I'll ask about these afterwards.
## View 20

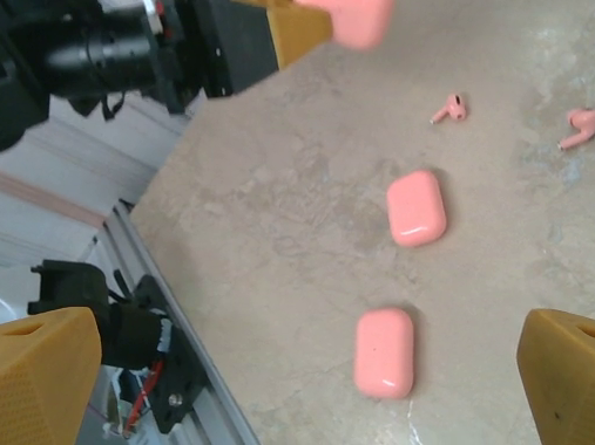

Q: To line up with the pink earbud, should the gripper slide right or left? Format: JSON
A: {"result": "right"}
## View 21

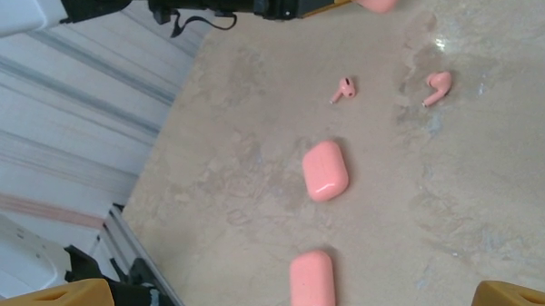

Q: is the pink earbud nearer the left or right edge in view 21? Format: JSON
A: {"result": "right"}
